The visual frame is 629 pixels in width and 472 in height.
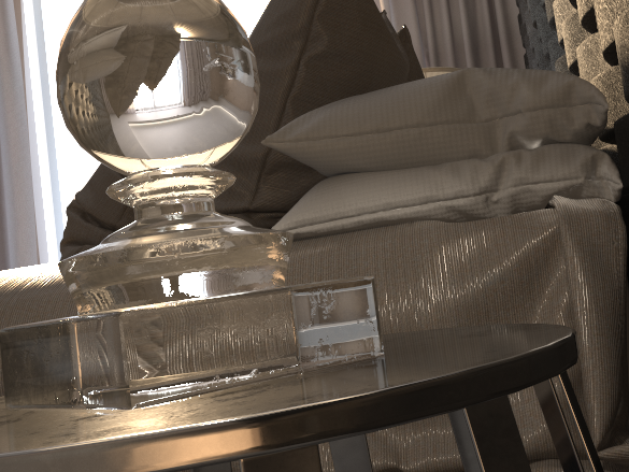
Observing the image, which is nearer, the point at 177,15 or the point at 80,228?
the point at 177,15

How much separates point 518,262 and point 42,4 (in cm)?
411

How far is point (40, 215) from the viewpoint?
15.5 ft

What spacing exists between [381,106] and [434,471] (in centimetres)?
50

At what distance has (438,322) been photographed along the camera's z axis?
44.4 inches

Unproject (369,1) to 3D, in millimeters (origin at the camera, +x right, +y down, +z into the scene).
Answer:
(93, -401, 1601)

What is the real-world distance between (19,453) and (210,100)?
0.25 m

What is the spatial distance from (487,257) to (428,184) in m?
0.14

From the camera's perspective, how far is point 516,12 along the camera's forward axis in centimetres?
458

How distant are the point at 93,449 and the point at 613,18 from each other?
3.46 ft

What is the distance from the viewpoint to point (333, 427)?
0.40 meters

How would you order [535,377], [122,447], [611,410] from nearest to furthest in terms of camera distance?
[122,447]
[535,377]
[611,410]

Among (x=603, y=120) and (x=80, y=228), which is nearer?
(x=603, y=120)

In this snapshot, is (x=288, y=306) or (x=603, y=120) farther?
(x=603, y=120)

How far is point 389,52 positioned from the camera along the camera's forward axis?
1696 mm

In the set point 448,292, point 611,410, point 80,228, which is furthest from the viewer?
point 80,228

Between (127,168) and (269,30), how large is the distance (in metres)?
1.07

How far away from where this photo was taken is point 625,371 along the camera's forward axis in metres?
1.07

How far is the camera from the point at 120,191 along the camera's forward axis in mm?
592

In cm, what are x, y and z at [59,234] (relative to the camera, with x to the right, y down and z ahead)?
(-119, -1, 472)

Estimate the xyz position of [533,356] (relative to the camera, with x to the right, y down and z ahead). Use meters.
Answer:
(0.11, 0.06, 0.47)

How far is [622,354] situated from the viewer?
107 cm

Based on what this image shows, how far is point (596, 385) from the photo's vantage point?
105cm
